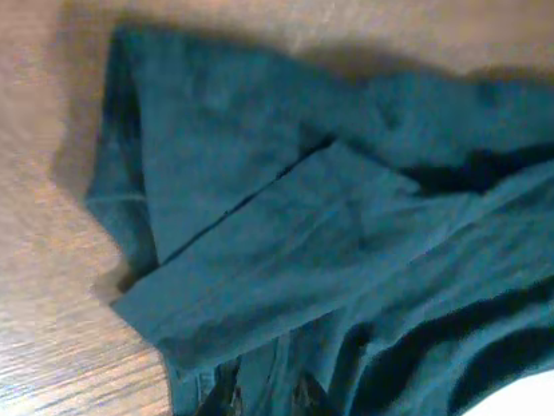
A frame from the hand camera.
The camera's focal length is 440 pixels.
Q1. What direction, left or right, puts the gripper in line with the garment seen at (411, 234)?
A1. right

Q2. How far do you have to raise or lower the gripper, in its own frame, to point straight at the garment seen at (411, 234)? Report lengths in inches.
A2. down 1.0 inches

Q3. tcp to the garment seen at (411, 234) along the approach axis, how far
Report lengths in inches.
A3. about 5.3 inches

